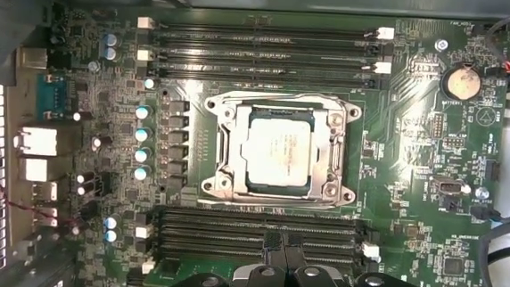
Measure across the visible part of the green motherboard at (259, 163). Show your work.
Actual size ~ 28.3 cm
Edge pixels: (75, 163), (497, 163)
Apparent size = 497 - 75 = 422 px
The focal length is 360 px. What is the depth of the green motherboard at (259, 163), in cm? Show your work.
Distance = focal length * actual size / apparent size = 360 * 28.3 / 422 = 24.1 cm
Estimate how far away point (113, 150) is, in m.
0.245
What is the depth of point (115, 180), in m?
0.247
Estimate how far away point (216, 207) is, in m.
0.243
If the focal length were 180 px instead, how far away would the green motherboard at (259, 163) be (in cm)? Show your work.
Distance = focal length * actual size / apparent size = 180 * 28.3 / 422 = 12.1 cm
